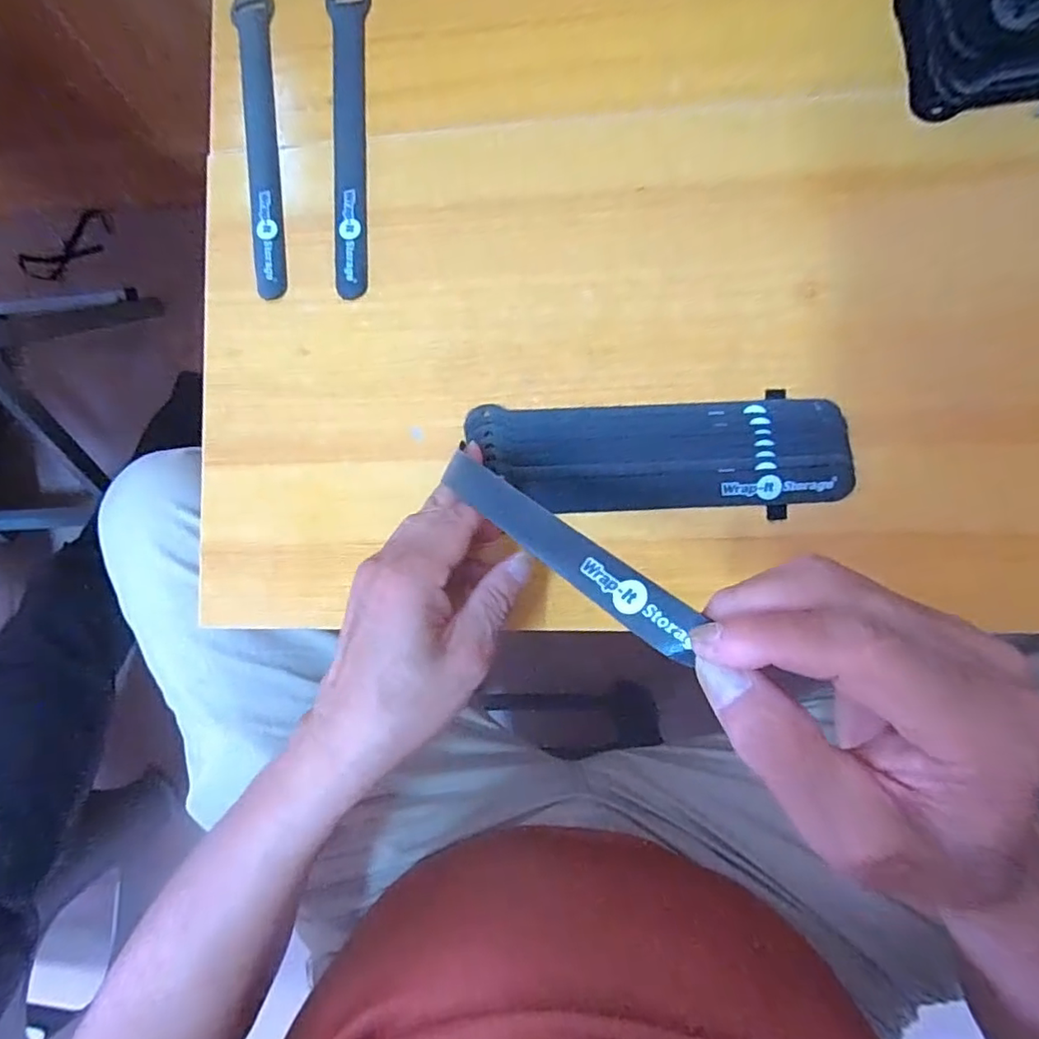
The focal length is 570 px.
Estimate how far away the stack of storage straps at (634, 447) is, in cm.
31.5
